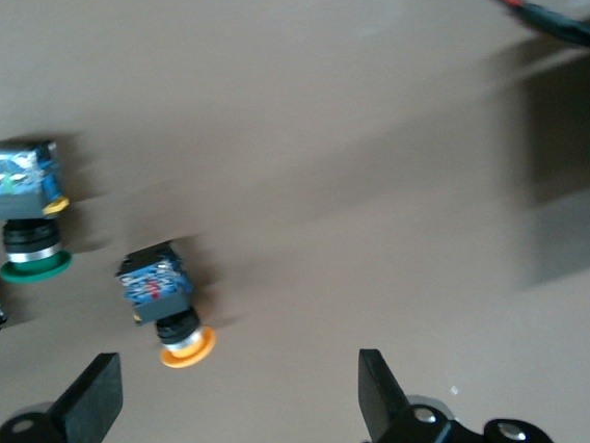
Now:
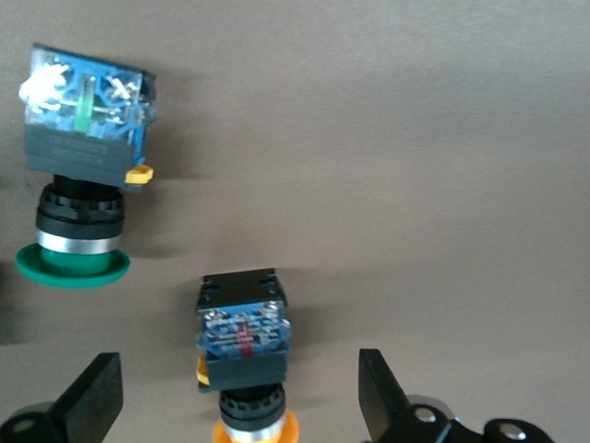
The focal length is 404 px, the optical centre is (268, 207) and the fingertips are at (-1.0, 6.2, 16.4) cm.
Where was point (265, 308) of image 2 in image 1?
[157, 267]
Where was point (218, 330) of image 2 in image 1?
[132, 286]
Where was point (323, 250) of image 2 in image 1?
[199, 221]
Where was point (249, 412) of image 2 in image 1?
[171, 332]
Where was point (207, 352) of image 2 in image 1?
[131, 301]
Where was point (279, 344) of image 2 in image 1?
[175, 288]
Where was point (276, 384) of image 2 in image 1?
[185, 311]
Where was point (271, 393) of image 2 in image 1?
[183, 318]
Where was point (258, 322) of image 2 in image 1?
[156, 277]
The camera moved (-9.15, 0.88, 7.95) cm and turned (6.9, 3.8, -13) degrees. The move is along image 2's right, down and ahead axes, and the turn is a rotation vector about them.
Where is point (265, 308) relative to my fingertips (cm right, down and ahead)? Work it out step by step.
Match in image 1: (157, 267)
Lens distortion: small
With the camera's turn undone = (157, 267) rotated by (-6.9, -3.8, 13) degrees = (108, 288)
Disparity in x = 108 - 265 = -157 px
Pixels from centre = 108 - 268 = -160 px
Depth = (focal length * move right - pixels from centre * move ahead) / disparity = (404 * (-9.15) - (-160) * 7.95) / (-157) = (-3696.6 - (-1272)) / (-157) = -2424.6 / (-157) = 15.4 cm
Right of the camera = (x - centre x) * depth / focal length = (265 - 268) * 15.4 / 404 = -0.1 cm
Down from the camera = (y - centre y) * depth / focal length = (308 - 207) * 15.4 / 404 = 3.9 cm
From the fingertips = (right, down, depth) - fingertips = (-0.1, 3.9, 15.4) - (-1.0, 6.2, 16.4) = (0.9, -2.3, -1.0) cm
Between the fingers? no
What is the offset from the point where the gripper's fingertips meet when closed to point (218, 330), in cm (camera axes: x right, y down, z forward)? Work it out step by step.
Match in image 1: (132, 286)
Lens distortion: small
With the camera's turn undone = (132, 286) rotated by (-6.9, -3.8, 13) degrees = (77, 302)
Disparity in x = 77 - 218 = -141 px
Pixels from centre = 77 - 268 = -191 px
Depth = (focal length * move right - pixels from centre * move ahead) / disparity = (404 * (-9.15) - (-191) * 7.95) / (-141) = (-3696.6 - (-1518.45)) / (-141) = -2178.15 / (-141) = 15.4 cm
Right of the camera = (x - centre x) * depth / focal length = (218 - 268) * 15.4 / 404 = -1.9 cm
Down from the camera = (y - centre y) * depth / focal length = (330 - 207) * 15.4 / 404 = 4.7 cm
From the fingertips = (right, down, depth) - fingertips = (-1.9, 4.7, 15.4) - (-1.0, 6.2, 16.4) = (-0.9, -1.5, -1.0) cm
Between the fingers? maybe
